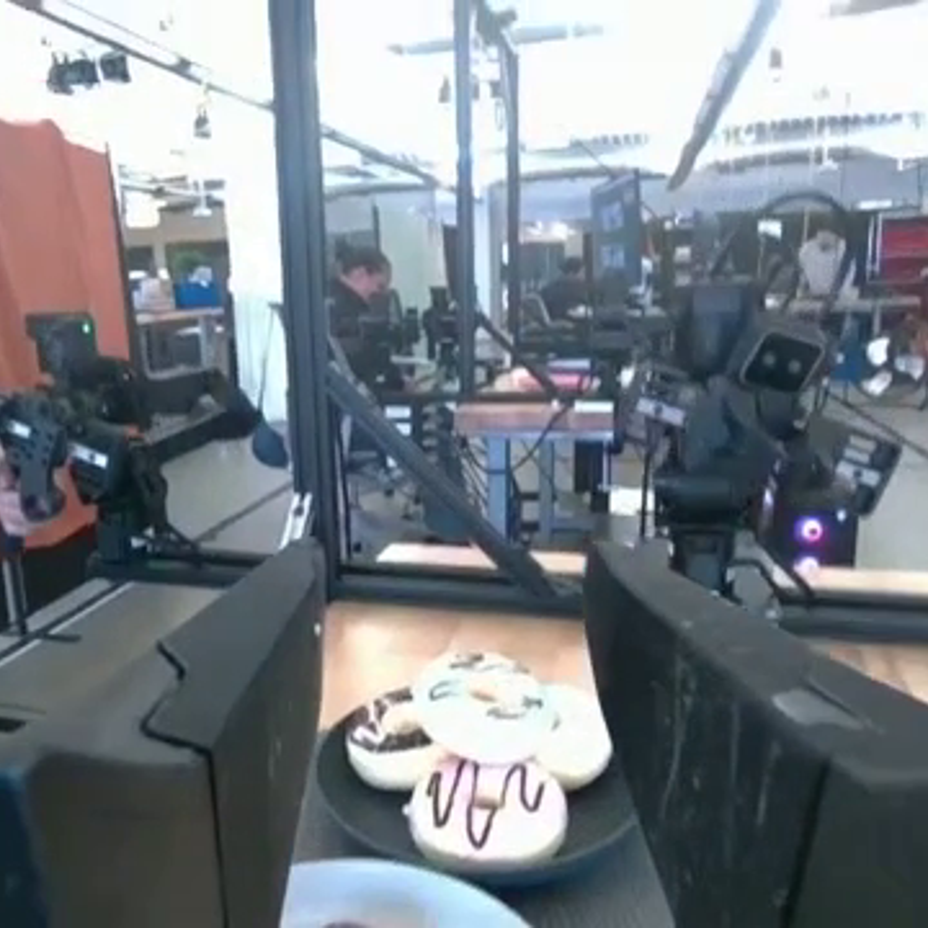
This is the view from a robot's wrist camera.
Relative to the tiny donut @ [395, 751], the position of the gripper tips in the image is higher.
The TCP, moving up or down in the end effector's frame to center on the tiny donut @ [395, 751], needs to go 28.1 cm down.
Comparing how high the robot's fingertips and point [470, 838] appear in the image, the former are higher.
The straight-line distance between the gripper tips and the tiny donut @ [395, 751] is 41.8 cm.
